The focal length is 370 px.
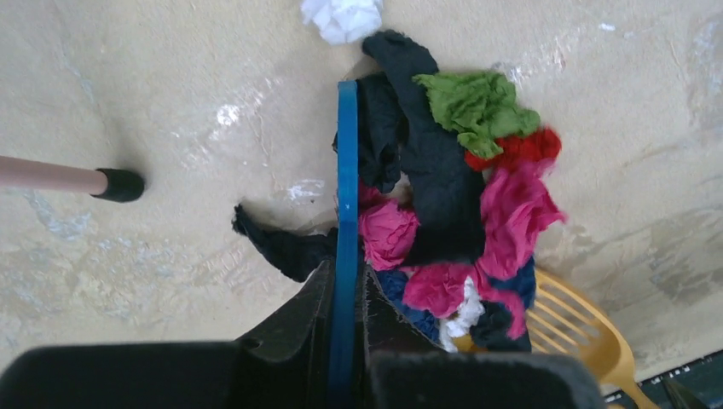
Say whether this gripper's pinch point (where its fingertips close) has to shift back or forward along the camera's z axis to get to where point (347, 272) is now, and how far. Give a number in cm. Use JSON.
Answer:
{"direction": "back", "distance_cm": 2.9}

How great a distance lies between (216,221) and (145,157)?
0.056 m

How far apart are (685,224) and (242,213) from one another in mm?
308

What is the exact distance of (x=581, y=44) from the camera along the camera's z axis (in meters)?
0.197

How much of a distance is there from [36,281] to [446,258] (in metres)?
0.288

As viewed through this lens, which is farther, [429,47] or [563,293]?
[563,293]

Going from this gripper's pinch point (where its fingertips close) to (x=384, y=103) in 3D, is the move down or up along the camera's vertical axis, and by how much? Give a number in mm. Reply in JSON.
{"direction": "up", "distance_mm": 78}

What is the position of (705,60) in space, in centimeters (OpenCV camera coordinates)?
(18.9, -8.3, 20.3)

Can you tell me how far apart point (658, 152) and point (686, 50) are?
6.0 cm

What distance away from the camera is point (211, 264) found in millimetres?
259

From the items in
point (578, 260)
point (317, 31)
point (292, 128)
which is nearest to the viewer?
point (317, 31)

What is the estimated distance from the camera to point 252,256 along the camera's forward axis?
257 mm

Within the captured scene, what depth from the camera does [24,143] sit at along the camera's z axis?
211 millimetres

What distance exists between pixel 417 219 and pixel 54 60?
8.49 inches

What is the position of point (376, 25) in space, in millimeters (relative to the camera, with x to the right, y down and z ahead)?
(5, -94, 188)

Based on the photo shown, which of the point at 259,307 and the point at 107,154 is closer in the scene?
the point at 107,154

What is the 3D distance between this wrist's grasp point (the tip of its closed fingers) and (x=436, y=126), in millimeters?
97

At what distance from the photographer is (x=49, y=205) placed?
231 millimetres

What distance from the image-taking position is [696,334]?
31.6 centimetres

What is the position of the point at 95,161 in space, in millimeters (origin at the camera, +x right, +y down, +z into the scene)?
(-164, -28, 218)

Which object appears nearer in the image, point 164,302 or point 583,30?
point 583,30

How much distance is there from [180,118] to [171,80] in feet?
0.069

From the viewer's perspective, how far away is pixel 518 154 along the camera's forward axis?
20.2 cm

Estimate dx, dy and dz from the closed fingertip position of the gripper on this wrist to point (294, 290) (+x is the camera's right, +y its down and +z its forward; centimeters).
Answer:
(-4.6, 3.8, 12.5)

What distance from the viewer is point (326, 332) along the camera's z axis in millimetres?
84

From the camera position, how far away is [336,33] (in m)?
0.189

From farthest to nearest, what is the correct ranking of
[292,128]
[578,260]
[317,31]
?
[578,260], [292,128], [317,31]
